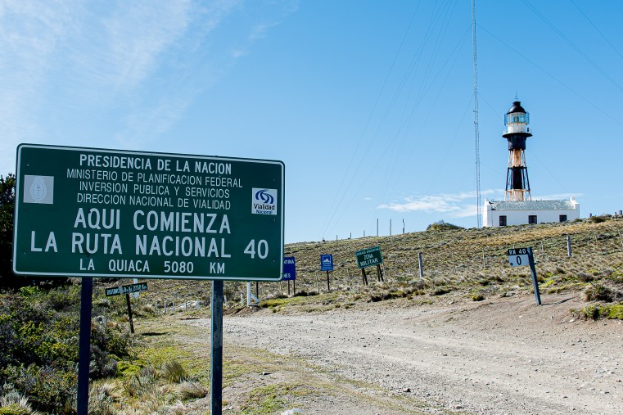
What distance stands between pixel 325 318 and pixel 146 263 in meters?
15.9

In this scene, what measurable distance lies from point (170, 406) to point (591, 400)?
5218 mm

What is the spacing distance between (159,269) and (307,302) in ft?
71.3

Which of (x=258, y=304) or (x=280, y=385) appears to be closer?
(x=280, y=385)

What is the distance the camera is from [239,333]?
63.0 feet

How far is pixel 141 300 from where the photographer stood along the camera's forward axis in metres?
34.6

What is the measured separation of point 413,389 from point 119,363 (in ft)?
18.4

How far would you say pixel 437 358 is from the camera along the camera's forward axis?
13192 millimetres

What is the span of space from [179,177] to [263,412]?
9.48ft

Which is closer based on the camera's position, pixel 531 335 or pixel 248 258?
pixel 248 258

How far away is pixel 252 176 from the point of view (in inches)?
329

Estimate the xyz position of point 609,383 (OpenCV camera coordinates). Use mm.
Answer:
(4020, 2372, 9968)

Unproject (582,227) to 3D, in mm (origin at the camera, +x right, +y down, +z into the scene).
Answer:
(20197, 1407, 54134)

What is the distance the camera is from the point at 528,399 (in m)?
8.99

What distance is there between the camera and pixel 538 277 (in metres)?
24.5

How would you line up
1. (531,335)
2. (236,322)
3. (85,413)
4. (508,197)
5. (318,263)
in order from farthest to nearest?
1. (508,197)
2. (318,263)
3. (236,322)
4. (531,335)
5. (85,413)

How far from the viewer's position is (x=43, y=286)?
26395mm

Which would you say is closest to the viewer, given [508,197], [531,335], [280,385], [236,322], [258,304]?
[280,385]

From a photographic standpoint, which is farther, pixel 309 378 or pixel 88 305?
pixel 309 378

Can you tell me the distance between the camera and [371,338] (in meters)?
16.6

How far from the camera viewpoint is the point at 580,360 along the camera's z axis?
12.0 meters

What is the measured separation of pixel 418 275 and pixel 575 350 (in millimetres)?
21899

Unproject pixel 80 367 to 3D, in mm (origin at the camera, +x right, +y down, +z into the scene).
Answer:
(-2587, 1793, 7801)
